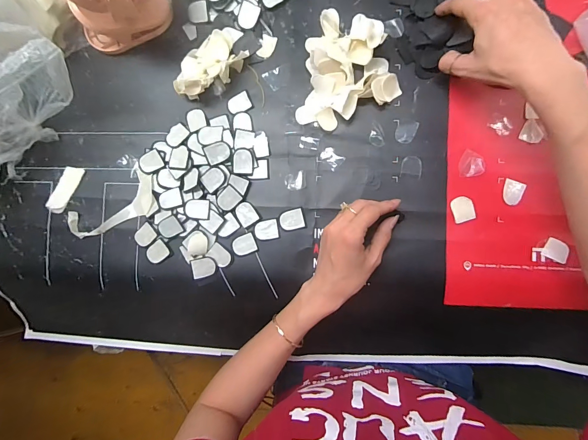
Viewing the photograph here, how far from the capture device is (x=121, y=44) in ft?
1.429

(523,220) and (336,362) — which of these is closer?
(523,220)

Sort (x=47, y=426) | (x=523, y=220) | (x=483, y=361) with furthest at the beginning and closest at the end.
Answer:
(x=47, y=426) > (x=483, y=361) > (x=523, y=220)

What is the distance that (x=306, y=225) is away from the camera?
40.9cm

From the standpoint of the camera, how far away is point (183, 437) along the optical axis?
1.122 ft

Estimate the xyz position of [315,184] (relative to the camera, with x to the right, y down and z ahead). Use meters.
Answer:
(0.027, -0.045, 0.410)

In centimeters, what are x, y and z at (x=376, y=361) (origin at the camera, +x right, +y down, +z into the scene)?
(12.0, 20.4, 46.4)

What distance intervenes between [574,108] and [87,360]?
62.73 inches

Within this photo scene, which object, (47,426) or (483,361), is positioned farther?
(47,426)

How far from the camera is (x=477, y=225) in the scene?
1.257 ft

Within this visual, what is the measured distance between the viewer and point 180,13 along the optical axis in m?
0.427

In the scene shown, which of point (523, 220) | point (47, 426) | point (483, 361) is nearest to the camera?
point (523, 220)

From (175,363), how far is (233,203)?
99.5 centimetres

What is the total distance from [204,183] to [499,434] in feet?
1.277

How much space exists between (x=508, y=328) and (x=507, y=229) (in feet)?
0.482

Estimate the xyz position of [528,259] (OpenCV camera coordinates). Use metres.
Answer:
(0.275, 0.046, 0.376)

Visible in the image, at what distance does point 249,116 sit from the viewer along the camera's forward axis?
421mm

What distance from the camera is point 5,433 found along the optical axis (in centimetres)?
120.3

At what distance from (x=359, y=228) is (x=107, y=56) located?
42.1cm

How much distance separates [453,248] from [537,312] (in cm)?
14.8

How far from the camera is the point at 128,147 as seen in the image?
1.449ft

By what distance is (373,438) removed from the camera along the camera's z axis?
267 mm

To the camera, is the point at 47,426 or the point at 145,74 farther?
the point at 47,426
